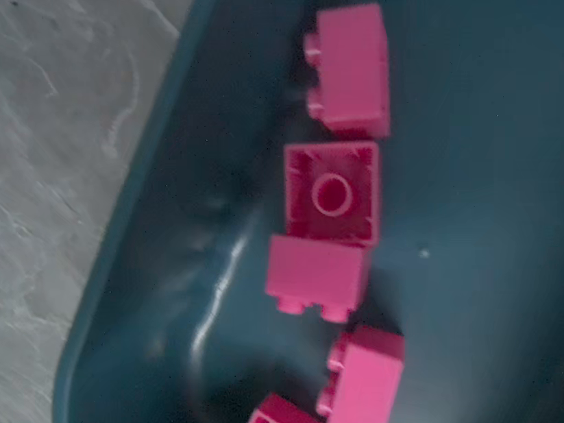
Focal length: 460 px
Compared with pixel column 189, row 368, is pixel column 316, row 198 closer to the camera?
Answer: yes
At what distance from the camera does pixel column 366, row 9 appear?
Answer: The depth is 148 mm.
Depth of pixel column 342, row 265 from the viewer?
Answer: About 148 mm from the camera.
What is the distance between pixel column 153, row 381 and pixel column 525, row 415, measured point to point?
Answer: ~145 mm
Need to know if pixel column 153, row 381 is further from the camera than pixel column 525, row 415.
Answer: yes
